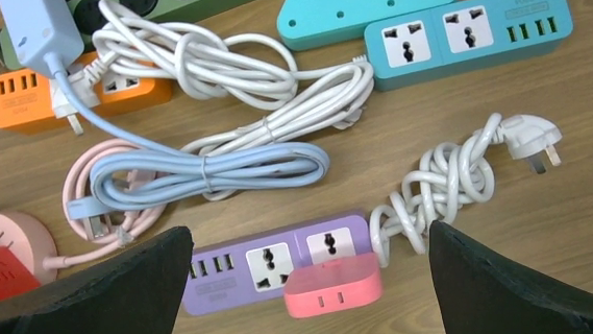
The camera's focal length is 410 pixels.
The left/right gap between the gripper fingers and the purple power strip seen at (236, 272) measures 6.3cm to the left.
The remaining forward travel before the fingers are even with the dark pink plug adapter seen at (343, 283) is 3.5cm.
Relative to the end effector, the orange adapter seen at (19, 94) falls on the left.
Moving straight along its axis, the tool tip reaches the level of the orange adapter seen at (19, 94) after 21.2cm.
